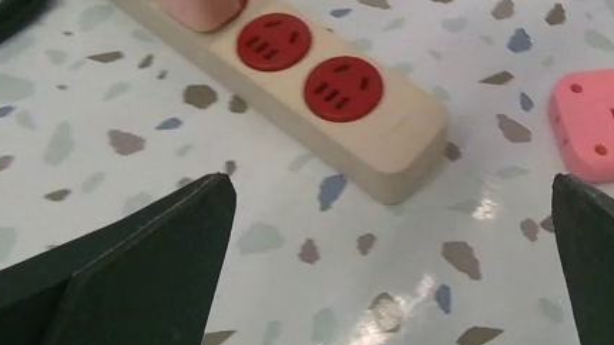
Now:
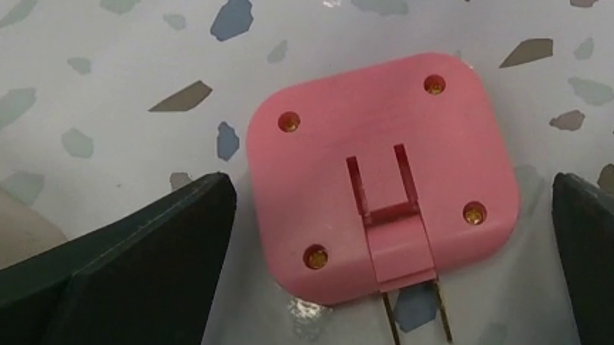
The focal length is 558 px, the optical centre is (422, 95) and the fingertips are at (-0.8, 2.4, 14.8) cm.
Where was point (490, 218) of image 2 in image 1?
out of view
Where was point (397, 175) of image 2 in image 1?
out of view
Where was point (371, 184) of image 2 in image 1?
out of view
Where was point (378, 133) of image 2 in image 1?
out of view
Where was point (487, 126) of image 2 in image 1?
out of view
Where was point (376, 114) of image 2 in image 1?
out of view
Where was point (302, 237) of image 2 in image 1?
[593, 140]
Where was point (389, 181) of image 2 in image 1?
out of view
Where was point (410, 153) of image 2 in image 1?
out of view
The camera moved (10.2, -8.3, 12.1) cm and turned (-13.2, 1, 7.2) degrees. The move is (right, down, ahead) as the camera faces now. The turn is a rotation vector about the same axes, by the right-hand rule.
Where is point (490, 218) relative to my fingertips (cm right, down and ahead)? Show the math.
In image 1: out of view, so can't triangulate
Depth by eye ~ 13.5 cm
Right of the camera = (x - centre x) * depth / focal length = (490 - 422) * 13.5 / 558 = 1.6 cm
Down from the camera = (y - centre y) * depth / focal length = (218 - 95) * 13.5 / 558 = 3.0 cm
Offset = (right, down, depth) - fingertips = (1.6, 3.0, 13.5) - (-0.8, 2.4, 14.8) = (2.4, 0.6, -1.3) cm
Between the fingers? maybe
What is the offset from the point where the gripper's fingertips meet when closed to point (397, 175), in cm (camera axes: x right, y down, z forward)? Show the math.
In image 1: out of view, so can't triangulate
Depth by eye ~ 14.0 cm
Right of the camera = (x - centre x) * depth / focal length = (397 - 422) * 14.0 / 558 = -0.6 cm
Down from the camera = (y - centre y) * depth / focal length = (175 - 95) * 14.0 / 558 = 2.0 cm
Offset = (right, down, depth) - fingertips = (-0.6, 2.0, 14.0) - (-0.8, 2.4, 14.8) = (0.2, -0.4, -0.8) cm
Between the fingers? yes
